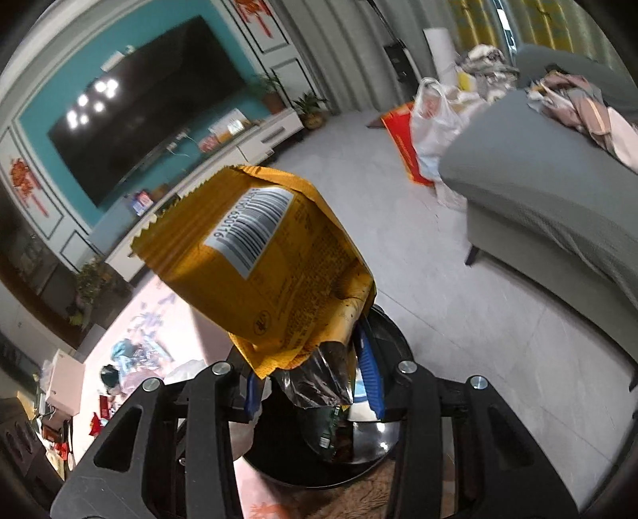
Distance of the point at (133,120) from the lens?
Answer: 131.3 centimetres
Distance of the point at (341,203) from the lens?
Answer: 116.0 centimetres
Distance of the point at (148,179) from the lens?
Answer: 162.3 centimetres
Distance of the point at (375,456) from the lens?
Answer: 25.8 centimetres
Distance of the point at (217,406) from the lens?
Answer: 6.0 centimetres
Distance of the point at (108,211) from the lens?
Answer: 136.7 centimetres
